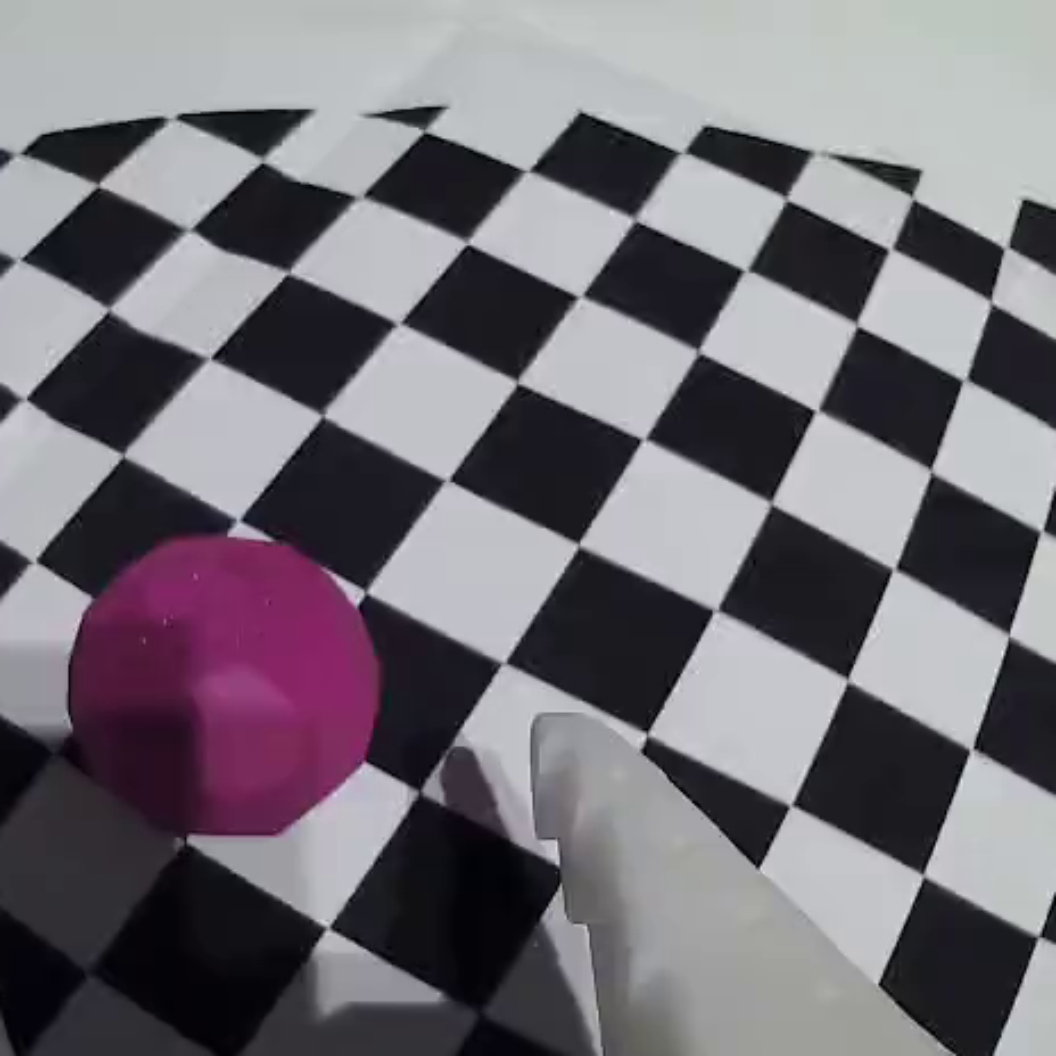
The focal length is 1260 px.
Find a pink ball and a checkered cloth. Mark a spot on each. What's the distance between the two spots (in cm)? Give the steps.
Pink ball: pixel (224, 670), depth ≈ 12.1 cm
Checkered cloth: pixel (663, 433), depth ≈ 17.4 cm
Offset across the image ≈ 6.0 cm
Depth offset = 17.4 − 12.1 = 5.3 cm
Total distance = √(offset across the image² + depth offset²) = √(6.0² + 5.3²) = 8.0 cm
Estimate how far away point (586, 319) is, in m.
0.185
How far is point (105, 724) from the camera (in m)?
0.124
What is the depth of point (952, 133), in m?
0.215
